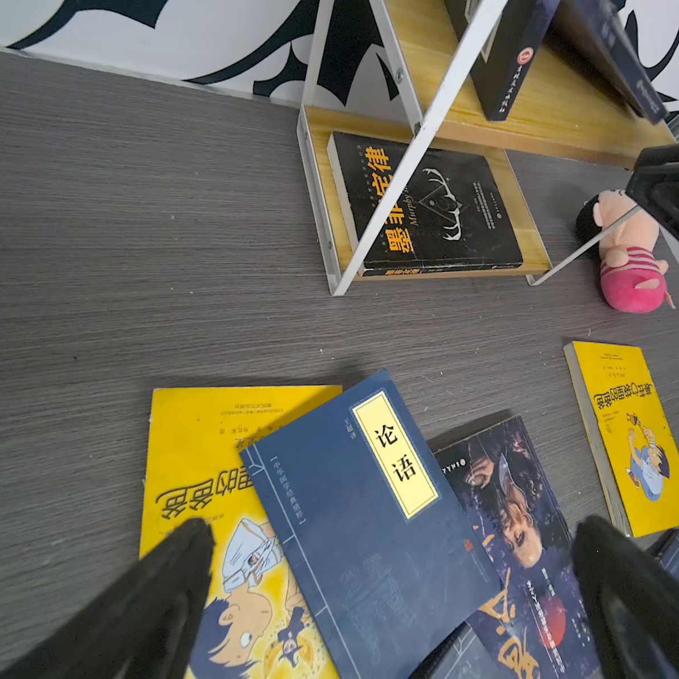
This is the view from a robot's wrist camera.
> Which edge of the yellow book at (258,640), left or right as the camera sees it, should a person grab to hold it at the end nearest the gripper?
right
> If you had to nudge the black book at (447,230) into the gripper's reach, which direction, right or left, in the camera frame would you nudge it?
left
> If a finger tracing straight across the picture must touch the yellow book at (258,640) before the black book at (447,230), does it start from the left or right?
left
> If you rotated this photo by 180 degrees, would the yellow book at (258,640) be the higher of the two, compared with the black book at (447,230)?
yes
